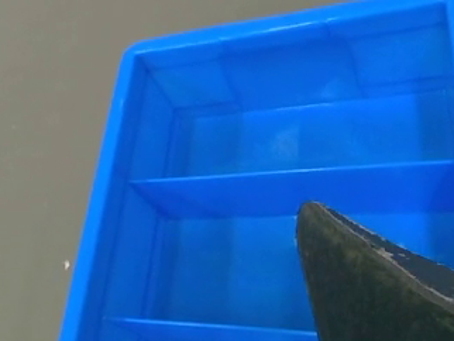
Moving straight along its axis, the tool tip reaches the level of the blue tray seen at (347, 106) after 171 millimeters.
To bring the tool in line with the blue tray, nudge it right.
